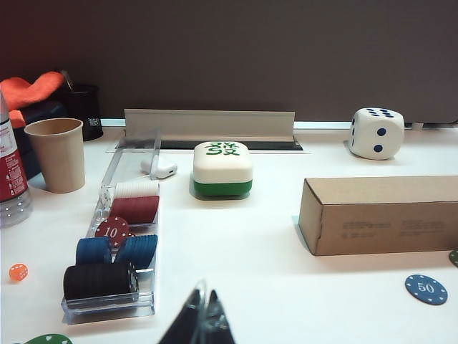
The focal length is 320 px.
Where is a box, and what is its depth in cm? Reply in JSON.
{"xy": [374, 214], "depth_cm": 35.3}
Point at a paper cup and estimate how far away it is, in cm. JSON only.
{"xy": [56, 137], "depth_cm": 43.4}
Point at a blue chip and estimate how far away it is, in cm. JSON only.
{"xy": [424, 288], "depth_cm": 32.7}
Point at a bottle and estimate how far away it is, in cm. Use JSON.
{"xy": [15, 193], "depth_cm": 39.3}
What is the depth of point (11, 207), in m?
0.39
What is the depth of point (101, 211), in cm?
41.2
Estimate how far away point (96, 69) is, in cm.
67.3
